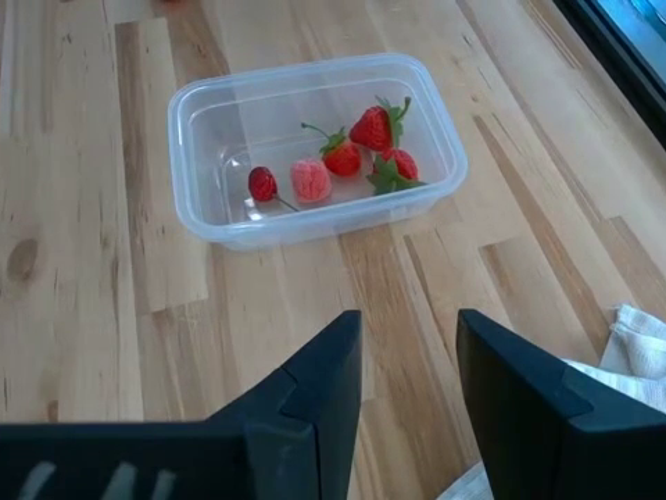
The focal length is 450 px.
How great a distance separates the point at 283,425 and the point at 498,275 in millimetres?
264

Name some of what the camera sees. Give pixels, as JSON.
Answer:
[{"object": "clear tupperware", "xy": [317, 146]}]

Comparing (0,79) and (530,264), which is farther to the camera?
(0,79)

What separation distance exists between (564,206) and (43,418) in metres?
0.36

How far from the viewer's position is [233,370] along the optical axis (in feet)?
0.87

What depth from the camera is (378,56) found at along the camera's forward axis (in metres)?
0.32

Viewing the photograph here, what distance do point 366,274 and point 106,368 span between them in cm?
16.3

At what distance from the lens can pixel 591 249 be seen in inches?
11.94

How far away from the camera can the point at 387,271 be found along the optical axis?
0.968ft

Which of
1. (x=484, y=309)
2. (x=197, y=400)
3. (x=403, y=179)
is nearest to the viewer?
(x=197, y=400)

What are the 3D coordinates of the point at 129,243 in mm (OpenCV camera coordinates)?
(-132, -4, 304)

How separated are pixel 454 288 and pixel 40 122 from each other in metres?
0.33

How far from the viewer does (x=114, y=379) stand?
0.864 ft

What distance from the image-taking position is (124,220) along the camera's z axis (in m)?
0.31

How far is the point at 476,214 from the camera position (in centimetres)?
31.6

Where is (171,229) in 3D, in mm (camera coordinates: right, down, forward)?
(-107, -13, 309)

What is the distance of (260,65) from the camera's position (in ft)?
1.26
